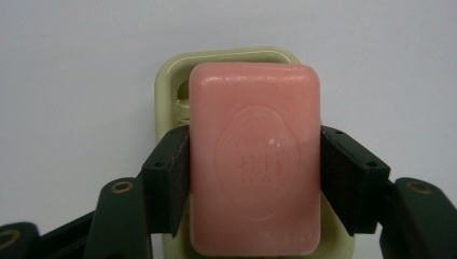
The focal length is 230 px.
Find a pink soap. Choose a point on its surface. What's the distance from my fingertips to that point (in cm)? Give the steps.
Where the fingertips would meet: at (248, 145), depth ≈ 11.4 cm
Pink soap: at (255, 117), depth ≈ 8.3 cm
Ahead = object depth - fingertip depth = 8.3 - 11.4 = -3.1 cm
Right of the fingertips ≈ 0.0 cm
Down from the fingertips ≈ -1.2 cm
Straight-line distance = √(ahead² + right² + down²) = √((-3.1)² + 0.0² + (-1.2)²) = 3.3 cm
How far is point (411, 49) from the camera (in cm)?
18.4
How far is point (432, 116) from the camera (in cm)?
16.4
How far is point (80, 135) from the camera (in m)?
0.145
